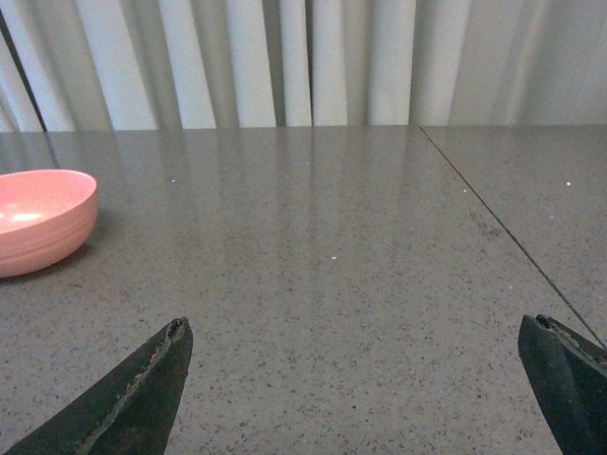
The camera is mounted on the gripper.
### does the surface at x=430, y=6 sit closer to the lens than the surface at x=5, y=394 does
no

### Estimate the extra distance from the camera to the surface at x=233, y=22 compared with the surface at x=476, y=178. No need to be exact. Write numbers in words.
fifteen centimetres

### I'm trying to tell which is farther from the camera, the surface at x=453, y=226 or the surface at x=189, y=61.
the surface at x=189, y=61

### What distance separates the surface at x=590, y=348 from the camera? No need to be exact. Write numbers in words.
eight centimetres

### how far is it the surface at x=430, y=6 to the surface at x=5, y=394
No need to be exact. Write numbers in words.
seventy-two centimetres

